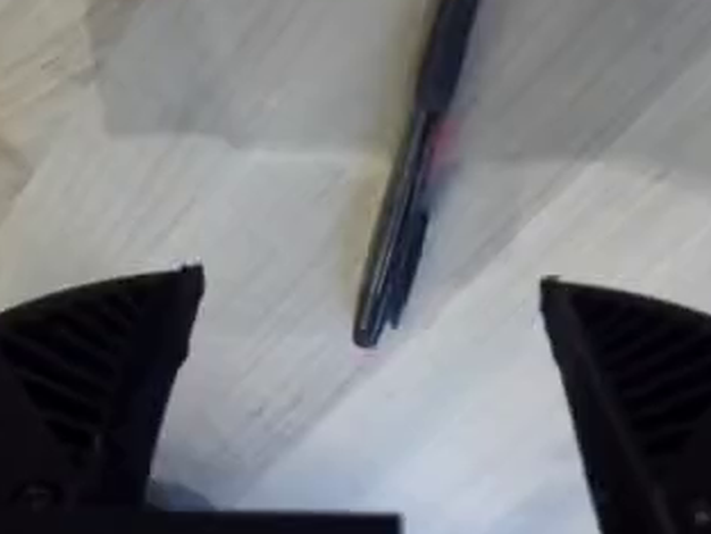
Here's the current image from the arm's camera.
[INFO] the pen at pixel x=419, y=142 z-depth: 0.247m
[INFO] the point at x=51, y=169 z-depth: 0.260m
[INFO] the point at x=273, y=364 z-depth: 0.309m
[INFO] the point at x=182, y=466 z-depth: 0.343m
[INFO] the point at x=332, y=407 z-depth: 0.322m
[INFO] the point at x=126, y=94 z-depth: 0.245m
